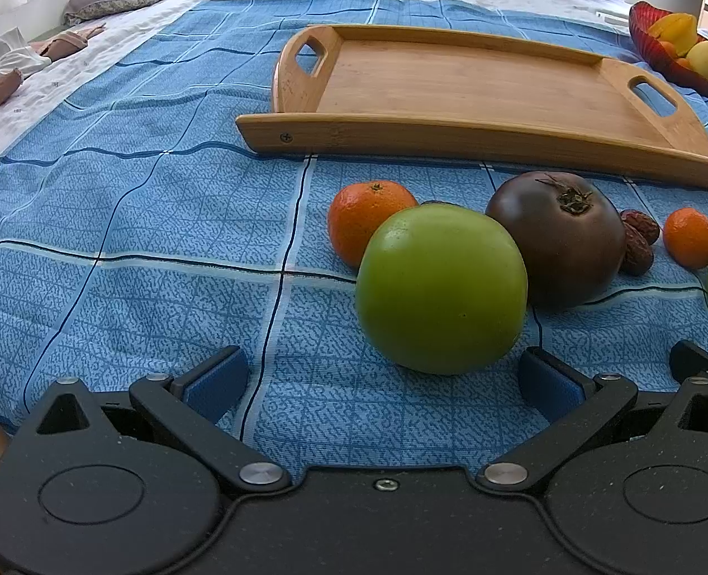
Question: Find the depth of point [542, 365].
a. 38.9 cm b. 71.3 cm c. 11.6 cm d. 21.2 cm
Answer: c

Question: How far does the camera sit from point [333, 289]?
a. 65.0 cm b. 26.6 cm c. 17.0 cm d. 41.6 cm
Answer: c

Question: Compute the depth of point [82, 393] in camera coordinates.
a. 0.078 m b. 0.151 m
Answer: a

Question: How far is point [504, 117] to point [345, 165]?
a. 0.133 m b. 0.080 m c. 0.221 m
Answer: a

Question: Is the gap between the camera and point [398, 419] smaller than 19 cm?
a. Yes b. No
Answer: a

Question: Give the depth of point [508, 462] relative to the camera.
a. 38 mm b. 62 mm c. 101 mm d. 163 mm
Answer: b

